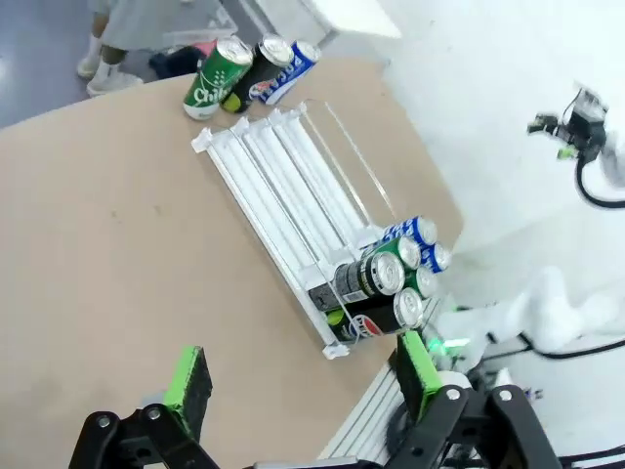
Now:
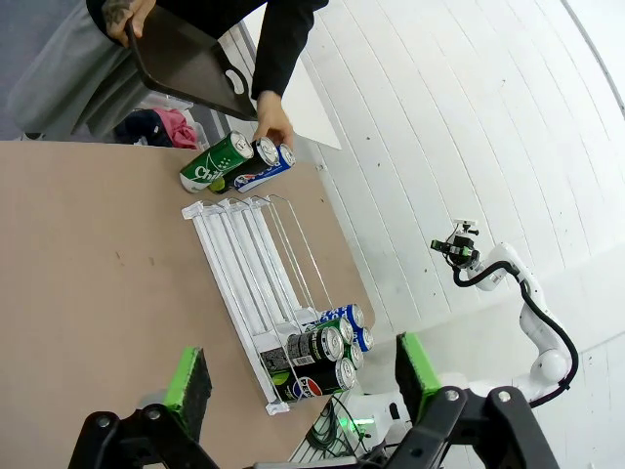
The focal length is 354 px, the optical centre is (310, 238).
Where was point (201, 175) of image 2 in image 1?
[201, 98]
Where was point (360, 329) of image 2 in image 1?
[432, 246]
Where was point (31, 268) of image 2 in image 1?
[18, 256]
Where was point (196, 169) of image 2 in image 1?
[195, 93]
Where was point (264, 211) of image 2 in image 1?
[302, 121]
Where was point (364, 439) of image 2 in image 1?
[458, 362]
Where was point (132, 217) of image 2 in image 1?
[127, 167]
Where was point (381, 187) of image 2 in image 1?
[455, 75]
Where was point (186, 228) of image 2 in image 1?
[199, 162]
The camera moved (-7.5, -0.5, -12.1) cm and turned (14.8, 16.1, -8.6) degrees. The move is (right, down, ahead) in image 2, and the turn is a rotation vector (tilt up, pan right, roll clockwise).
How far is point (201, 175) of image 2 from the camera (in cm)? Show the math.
Same point in image 1: (201, 98)
Lens distortion: too large to triangulate
Depth by eye ≈ 55.6 cm
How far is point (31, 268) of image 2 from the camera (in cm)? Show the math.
Same point in image 1: (18, 256)
Lens distortion: too large to triangulate
Depth by eye ≈ 30.0 cm
